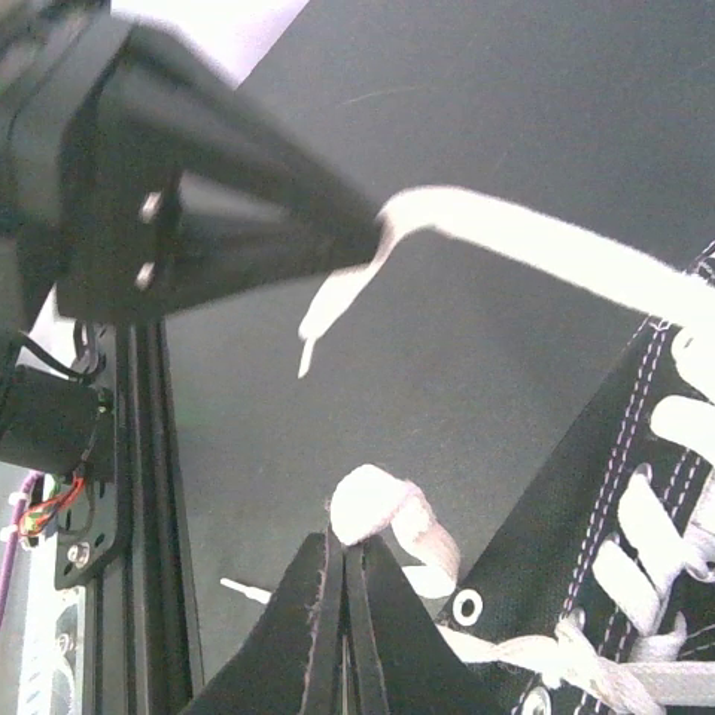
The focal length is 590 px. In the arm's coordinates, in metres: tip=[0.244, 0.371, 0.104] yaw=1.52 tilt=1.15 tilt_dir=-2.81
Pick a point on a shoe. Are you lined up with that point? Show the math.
Shoe: at (632, 446)
Spot straight below the gripper: (520, 609)
Gap right in the image ≈ 0.033 m
Gap up in the image ≈ 0.031 m
Image right, in the arm's axes = (cos(yaw), sin(yaw)) = (cos(1.52), sin(1.52)) = (0.051, 0.999)
Image up, in the arm's axes = (-sin(yaw), cos(yaw)) = (-0.999, 0.051)
Move = gap right × image right + gap up × image up = 0.033 × (0.051, 0.999) + 0.031 × (-0.999, 0.051) = (-0.029, 0.035) m
New position = tip + move = (0.244, 0.371) + (-0.029, 0.035) = (0.215, 0.406) m
Distance to move = √((-0.029)² + 0.035²) = 0.045 m
Lined up (within 0.02 m)? 0.045 ≥ 0.02, so no
